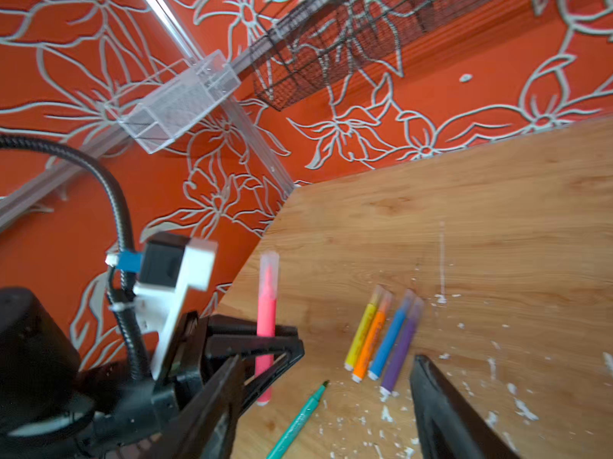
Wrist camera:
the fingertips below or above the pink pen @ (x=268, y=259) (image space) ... below
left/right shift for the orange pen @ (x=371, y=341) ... 67 millimetres to the right
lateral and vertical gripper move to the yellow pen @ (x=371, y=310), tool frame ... 74 millimetres to the right; 220 millimetres down
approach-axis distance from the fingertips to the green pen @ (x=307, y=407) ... 154 millimetres
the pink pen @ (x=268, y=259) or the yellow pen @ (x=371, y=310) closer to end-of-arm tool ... the pink pen
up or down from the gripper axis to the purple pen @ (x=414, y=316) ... down
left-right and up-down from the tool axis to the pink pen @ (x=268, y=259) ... 46 millimetres to the left; 33 millimetres down
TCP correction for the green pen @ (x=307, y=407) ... 27 millimetres to the left; 297 millimetres down
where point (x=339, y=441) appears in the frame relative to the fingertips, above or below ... below
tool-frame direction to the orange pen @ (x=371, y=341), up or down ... down
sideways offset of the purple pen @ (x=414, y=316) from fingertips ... 130 millimetres to the right
